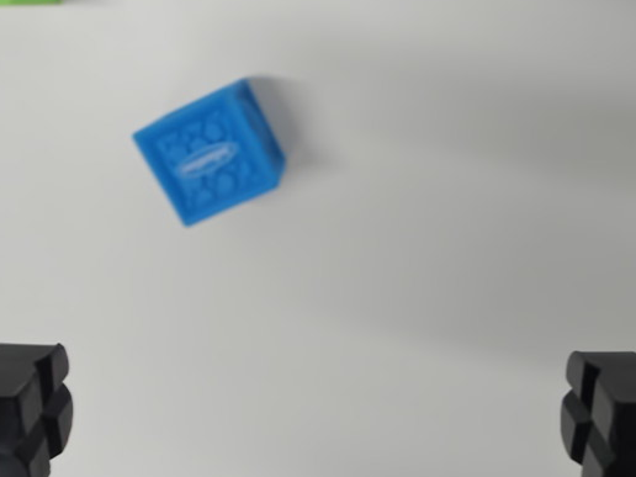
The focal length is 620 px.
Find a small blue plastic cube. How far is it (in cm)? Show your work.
Position in the image: (215, 155)
Endpoints: (159, 181), (269, 127)
Size in pixels = sqrt((269 - 159)**2 + (181 - 127)**2) = 123 px
Physical size ~ 6.3 cm
Distance from the camera = focal length * physical size / size in pixels = 620 * 6.3 / 123 = 31.8 cm
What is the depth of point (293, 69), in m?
0.339
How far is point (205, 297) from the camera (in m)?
0.379
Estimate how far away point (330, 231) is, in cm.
36.6
